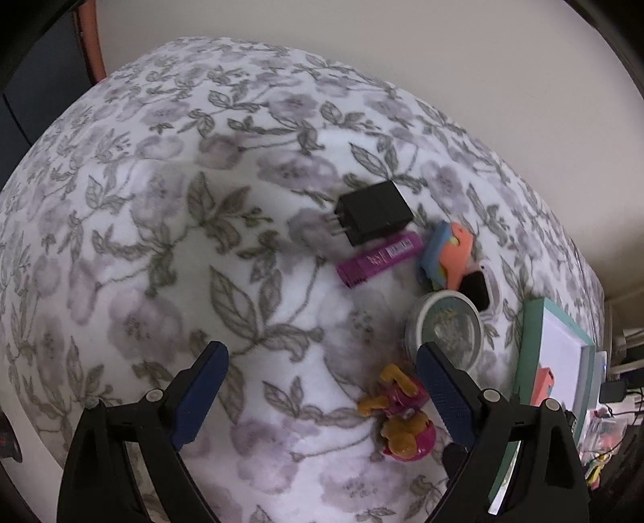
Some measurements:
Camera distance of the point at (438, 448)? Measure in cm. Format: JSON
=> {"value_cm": 15.7}
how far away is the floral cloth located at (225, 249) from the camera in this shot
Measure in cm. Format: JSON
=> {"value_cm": 18.0}
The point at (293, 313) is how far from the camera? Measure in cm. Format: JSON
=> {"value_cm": 17.5}
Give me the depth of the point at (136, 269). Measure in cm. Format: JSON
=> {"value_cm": 16.0}
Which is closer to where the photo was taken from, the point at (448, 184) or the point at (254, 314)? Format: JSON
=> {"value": "point at (254, 314)"}
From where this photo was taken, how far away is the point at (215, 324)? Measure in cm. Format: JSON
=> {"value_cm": 16.2}
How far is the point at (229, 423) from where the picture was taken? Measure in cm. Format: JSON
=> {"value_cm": 14.2}
